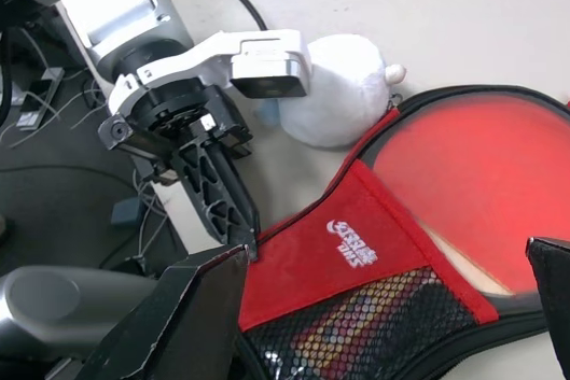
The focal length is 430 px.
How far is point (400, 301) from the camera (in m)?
0.236
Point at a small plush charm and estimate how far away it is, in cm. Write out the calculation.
Pixel: (351, 81)
Endpoints: (309, 144), (368, 40)
Size in pixels = sqrt((368 - 309)^2 + (144 - 40)^2) = 120 px
Physical size ≈ 8.0 cm
Depth = focal length * physical size / size in pixels = 430 * 8.0 / 120 = 28.7 cm
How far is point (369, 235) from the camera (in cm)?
25.5
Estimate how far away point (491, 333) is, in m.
0.227
